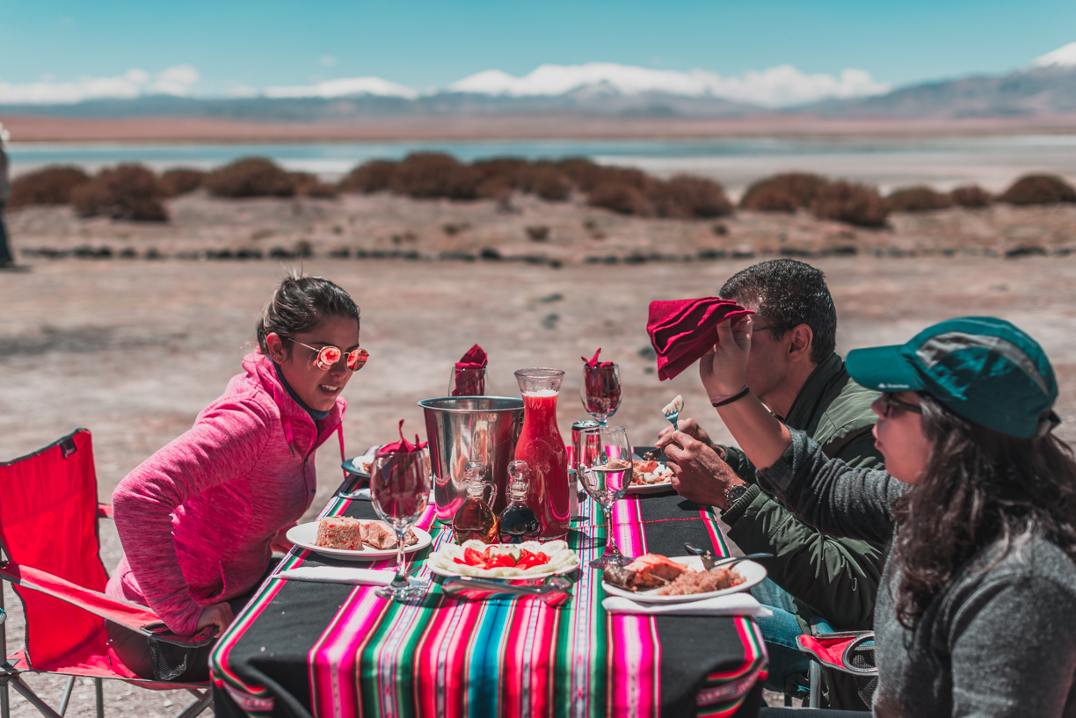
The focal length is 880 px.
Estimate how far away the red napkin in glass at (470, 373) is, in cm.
271.1
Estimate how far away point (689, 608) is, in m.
1.739
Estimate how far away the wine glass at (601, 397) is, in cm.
246.1
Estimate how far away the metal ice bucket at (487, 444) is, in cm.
220.5
